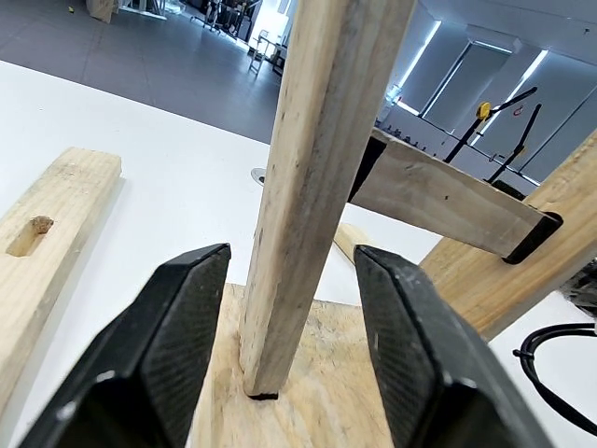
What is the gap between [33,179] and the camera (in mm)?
196

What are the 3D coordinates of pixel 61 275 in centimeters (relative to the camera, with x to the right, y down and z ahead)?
(-12.1, 1.8, 14.3)

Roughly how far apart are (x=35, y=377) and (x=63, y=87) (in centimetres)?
33.3

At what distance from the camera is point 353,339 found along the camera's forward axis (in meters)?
0.19

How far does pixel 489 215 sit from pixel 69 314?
0.674 ft

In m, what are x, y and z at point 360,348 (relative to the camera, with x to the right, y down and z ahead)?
(0.039, 0.071, 0.183)

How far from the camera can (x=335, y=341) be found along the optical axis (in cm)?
17.8

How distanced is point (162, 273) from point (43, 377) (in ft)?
0.33

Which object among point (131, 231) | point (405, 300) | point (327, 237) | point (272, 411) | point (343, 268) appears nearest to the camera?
point (405, 300)

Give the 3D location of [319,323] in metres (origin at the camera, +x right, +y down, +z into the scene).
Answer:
(0.013, 0.054, 0.183)

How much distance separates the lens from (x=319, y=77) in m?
0.07

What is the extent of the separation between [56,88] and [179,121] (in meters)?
0.13

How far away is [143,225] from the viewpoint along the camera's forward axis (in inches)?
8.35

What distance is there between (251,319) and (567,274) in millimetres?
155

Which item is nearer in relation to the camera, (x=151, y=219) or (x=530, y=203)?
(x=530, y=203)

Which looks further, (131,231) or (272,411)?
(131,231)

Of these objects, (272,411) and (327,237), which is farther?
(272,411)

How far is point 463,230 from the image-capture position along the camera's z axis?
126 mm

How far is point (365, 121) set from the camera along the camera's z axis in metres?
0.07

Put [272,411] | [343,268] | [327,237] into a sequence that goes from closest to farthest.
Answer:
[327,237], [272,411], [343,268]

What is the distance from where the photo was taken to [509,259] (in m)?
0.15

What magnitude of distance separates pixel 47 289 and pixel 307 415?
0.13 meters

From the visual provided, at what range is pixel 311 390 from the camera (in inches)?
5.66
